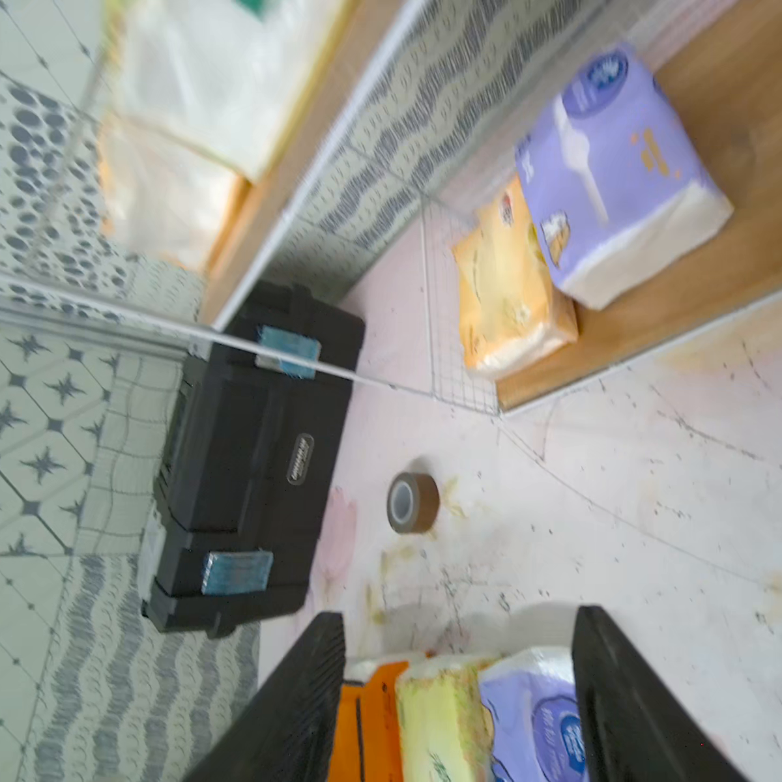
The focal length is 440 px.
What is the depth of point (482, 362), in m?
0.340
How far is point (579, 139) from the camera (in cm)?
28.4
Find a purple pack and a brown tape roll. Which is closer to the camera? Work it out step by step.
Purple pack: pixel (627, 202), depth ≈ 25.4 cm
Brown tape roll: pixel (414, 490), depth ≈ 42.7 cm
Comparison: 25.4 < 42.7
Closer: purple pack
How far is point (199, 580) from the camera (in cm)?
50.6
